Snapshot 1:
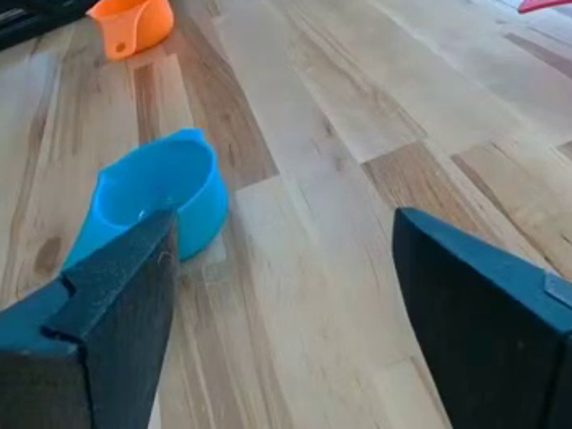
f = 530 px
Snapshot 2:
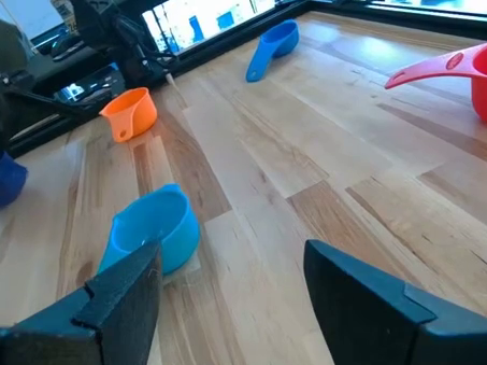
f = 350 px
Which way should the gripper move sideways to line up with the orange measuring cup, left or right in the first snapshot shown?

Left.

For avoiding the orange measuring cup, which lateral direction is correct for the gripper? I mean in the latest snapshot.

Right.

